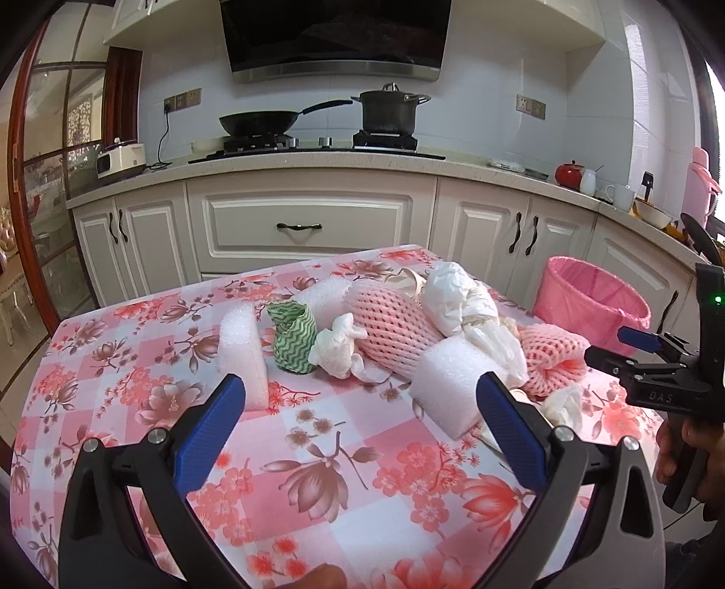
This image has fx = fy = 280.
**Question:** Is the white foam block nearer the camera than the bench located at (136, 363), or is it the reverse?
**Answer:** the white foam block

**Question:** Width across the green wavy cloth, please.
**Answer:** about 4.3 centimeters

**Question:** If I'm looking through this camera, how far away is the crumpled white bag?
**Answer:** about 24.8 centimeters

